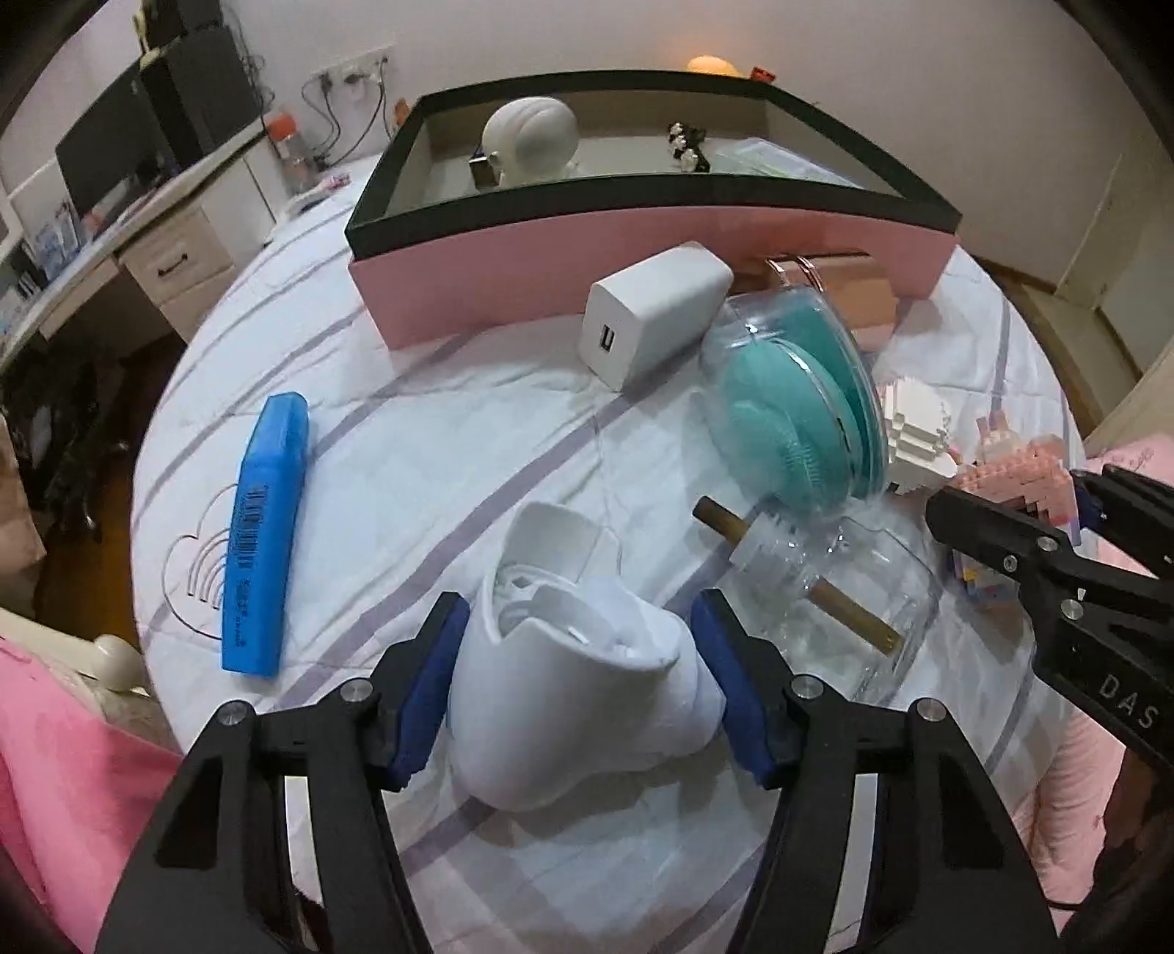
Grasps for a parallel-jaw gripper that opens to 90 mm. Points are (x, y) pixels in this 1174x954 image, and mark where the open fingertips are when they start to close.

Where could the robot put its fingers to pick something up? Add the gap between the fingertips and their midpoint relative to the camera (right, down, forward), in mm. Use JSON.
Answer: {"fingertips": [[656, 437], [903, 431]], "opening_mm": 87, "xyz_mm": [66, -15, 123]}

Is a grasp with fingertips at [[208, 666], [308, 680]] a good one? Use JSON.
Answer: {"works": false, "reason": "off_balance"}

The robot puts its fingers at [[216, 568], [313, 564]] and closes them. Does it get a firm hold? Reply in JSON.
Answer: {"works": true}

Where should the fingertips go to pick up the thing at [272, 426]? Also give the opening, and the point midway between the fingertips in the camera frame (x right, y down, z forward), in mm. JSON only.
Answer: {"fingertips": [[219, 520], [327, 511]], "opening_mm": 55, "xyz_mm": [-108, 12, 133]}

